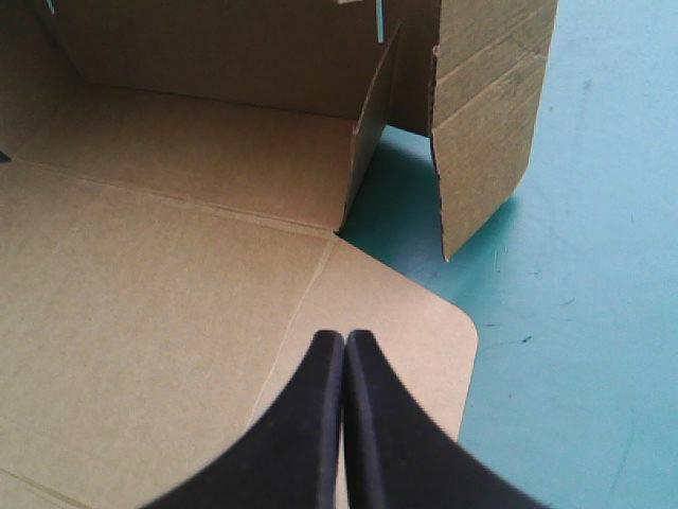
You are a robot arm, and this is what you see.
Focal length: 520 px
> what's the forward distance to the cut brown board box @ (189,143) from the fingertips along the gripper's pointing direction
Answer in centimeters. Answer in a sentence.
The along-axis distance from the fingertips to the cut brown board box @ (189,143) works out to 28.4cm.
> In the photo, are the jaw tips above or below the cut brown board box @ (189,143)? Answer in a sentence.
In the photo, the jaw tips are below the cut brown board box @ (189,143).
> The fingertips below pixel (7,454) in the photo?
No.
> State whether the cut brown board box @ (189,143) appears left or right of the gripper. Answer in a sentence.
With the gripper as reference, the cut brown board box @ (189,143) sits to the left.
